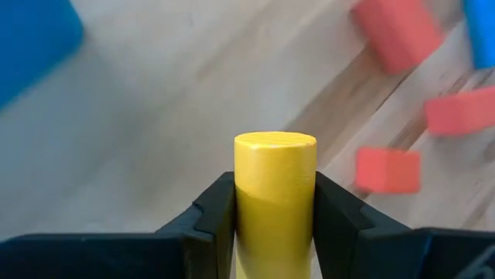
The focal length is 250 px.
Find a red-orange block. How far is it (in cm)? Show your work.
Pixel: (387, 167)
Edges: (386, 193), (390, 148)
Size in the image = √((390 − 386)² + (193 − 148)²) = 45 px
Physical size ≈ 3.1 cm
Distance = focal length × physical size ÷ size in the image = 250 × 3.1 ÷ 45 = 17.2 cm
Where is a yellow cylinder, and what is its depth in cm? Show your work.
Pixel: (274, 154)
Edges: (237, 205), (312, 205)
Size in the image = 312 − 237 = 75 px
Physical size ≈ 2.6 cm
Distance = focal length × physical size ÷ size in the image = 250 × 2.6 ÷ 75 = 8.7 cm
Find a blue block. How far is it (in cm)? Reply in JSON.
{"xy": [40, 22], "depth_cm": 11.1}
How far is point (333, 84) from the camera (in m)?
0.193
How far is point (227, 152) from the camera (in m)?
0.176
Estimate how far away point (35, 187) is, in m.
0.150
